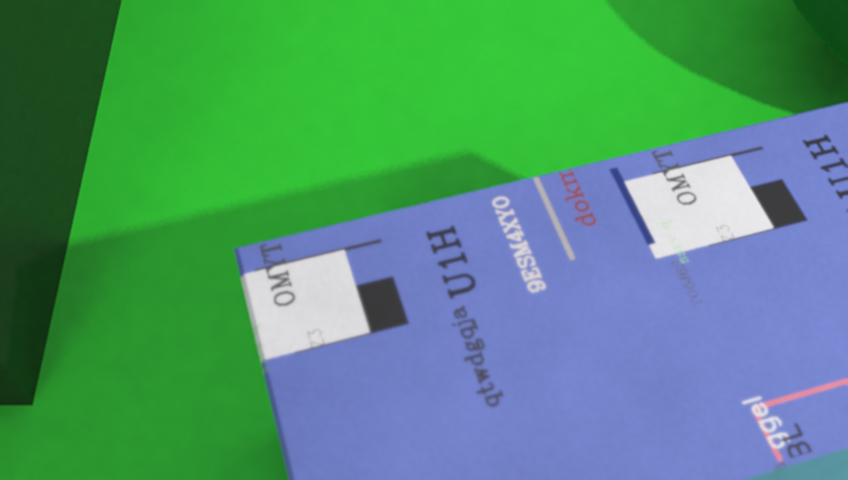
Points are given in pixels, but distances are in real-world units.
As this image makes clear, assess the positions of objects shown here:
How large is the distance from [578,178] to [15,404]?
5.71 inches

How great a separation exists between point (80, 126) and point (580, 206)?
0.511 feet

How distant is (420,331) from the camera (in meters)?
0.17

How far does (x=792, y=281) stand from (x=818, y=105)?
0.14 metres

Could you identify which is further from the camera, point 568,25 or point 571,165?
point 568,25

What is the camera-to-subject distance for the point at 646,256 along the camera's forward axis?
6.91 inches

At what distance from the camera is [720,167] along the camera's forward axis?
0.19 m

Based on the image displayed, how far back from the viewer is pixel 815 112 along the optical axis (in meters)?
0.19

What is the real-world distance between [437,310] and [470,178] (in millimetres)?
115

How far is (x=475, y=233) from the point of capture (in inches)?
6.99

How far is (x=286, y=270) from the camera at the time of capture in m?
0.17

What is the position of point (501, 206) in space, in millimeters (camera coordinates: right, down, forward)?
(14, -6, 181)

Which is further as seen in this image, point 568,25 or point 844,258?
point 568,25

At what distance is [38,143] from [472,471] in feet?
0.48

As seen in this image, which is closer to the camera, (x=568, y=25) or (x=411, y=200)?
(x=411, y=200)

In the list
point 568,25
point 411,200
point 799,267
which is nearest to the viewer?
point 799,267

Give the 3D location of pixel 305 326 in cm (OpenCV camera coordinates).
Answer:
(-1.9, 1.4, 16.7)

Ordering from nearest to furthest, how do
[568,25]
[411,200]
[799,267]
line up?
[799,267], [411,200], [568,25]

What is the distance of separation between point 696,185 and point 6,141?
148mm

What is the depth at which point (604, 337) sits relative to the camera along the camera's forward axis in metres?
0.17

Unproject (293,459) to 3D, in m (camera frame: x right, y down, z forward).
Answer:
(-0.020, 0.033, 0.154)

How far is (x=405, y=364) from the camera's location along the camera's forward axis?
0.16 metres

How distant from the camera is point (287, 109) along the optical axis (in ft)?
0.96
